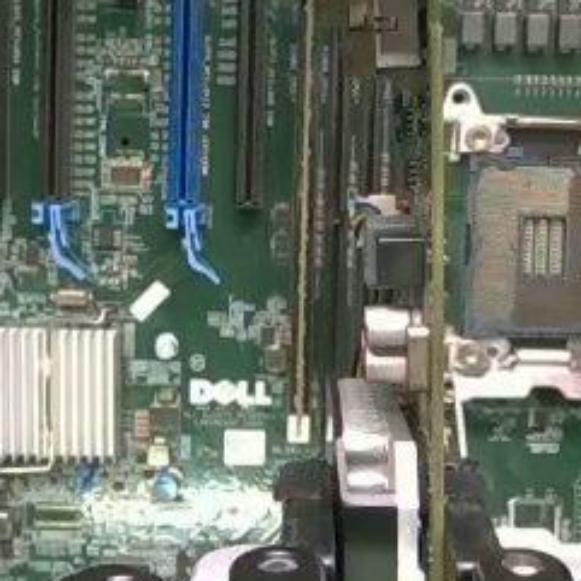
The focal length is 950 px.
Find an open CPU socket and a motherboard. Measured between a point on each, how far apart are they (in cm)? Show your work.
Open CPU socket: at (543, 242), depth ≈ 30.7 cm
Motherboard: at (90, 131), depth ≈ 30.2 cm
Difference across the image ≈ 15.0 cm
Depth difference = 30.7 - 30.2 = 0.5 cm
Distance = sqrt(difference across the image^2 + depth difference^2) = sqrt(15.0^2 + 0.5^2) = 15.0 cm
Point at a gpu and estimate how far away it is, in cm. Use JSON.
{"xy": [374, 131], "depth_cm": 30.4}
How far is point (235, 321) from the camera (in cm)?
30.7
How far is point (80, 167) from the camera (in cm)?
30.3
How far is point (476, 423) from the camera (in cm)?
31.1
